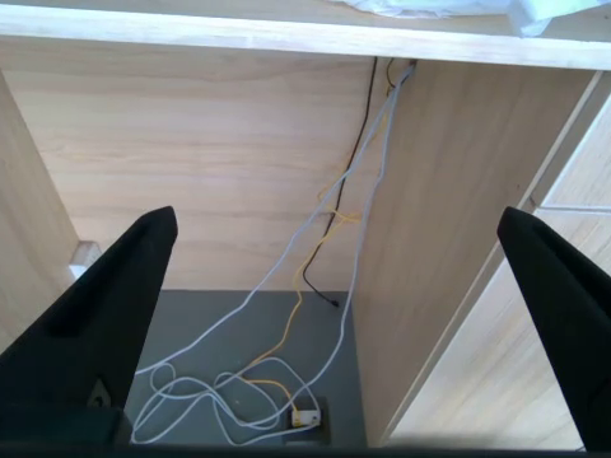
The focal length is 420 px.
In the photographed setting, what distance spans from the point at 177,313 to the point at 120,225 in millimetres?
298

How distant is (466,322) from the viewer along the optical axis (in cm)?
52.2

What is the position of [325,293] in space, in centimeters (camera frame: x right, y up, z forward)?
(6.5, -19.3, 128.3)

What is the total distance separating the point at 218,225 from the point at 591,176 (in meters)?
0.869

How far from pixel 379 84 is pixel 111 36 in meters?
0.640

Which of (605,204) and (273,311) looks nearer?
(605,204)

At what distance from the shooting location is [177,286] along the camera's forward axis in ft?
4.195

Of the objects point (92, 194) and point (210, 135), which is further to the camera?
point (92, 194)

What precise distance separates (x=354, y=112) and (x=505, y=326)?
511 millimetres

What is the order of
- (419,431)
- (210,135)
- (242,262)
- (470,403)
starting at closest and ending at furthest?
(470,403) < (419,431) < (210,135) < (242,262)

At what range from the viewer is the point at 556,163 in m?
0.360

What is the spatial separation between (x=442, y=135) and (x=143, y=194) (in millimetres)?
704

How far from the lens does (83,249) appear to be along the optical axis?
3.612 feet

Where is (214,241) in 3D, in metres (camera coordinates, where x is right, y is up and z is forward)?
(-0.232, -0.034, 1.137)

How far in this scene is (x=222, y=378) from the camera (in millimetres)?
1116

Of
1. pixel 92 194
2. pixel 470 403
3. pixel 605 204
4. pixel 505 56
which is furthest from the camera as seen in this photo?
pixel 92 194

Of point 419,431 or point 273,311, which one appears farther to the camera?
point 273,311

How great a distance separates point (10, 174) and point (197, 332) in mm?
588

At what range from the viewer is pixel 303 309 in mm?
1242

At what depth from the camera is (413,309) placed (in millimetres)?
716

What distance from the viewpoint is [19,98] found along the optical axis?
2.794ft

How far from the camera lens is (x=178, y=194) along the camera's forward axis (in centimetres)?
102.4

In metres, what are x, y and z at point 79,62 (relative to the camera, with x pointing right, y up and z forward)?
(-0.408, 0.302, 0.806)
